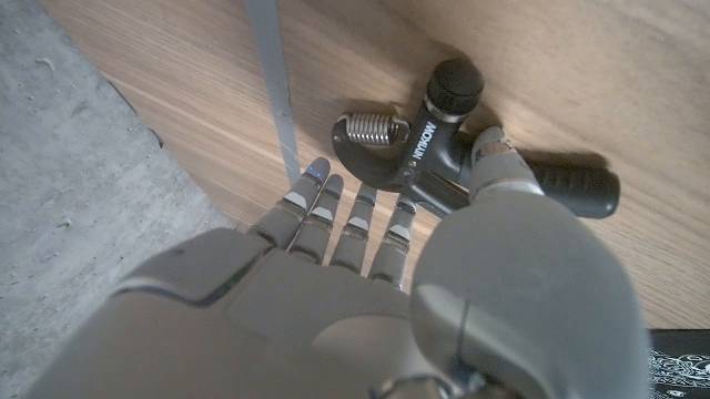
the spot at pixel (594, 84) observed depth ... 9.0 centimetres
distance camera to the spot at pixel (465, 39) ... 9.3 centimetres
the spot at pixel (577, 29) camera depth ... 7.9 centimetres
